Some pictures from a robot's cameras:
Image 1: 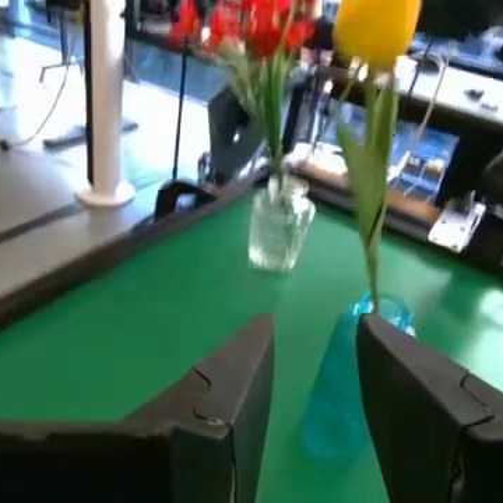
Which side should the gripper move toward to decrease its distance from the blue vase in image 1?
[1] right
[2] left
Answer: 1
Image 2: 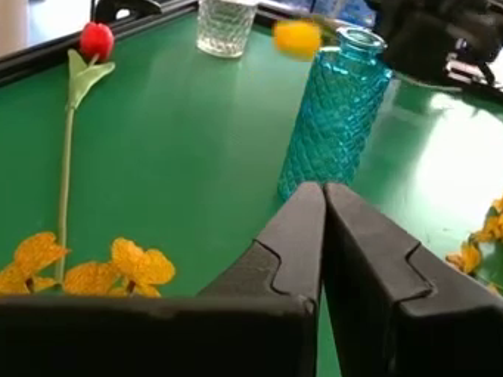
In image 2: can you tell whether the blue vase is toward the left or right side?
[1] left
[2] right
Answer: 2
